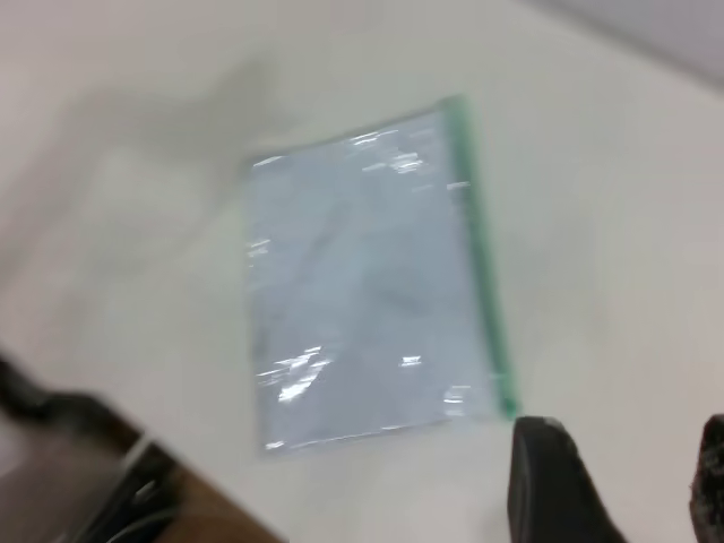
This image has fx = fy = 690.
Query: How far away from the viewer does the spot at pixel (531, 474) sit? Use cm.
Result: 10.2cm
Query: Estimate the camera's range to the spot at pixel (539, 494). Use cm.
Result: 9.5cm
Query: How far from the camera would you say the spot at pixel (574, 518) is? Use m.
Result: 0.089m
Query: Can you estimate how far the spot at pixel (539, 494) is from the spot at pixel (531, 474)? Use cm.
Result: 0.7cm
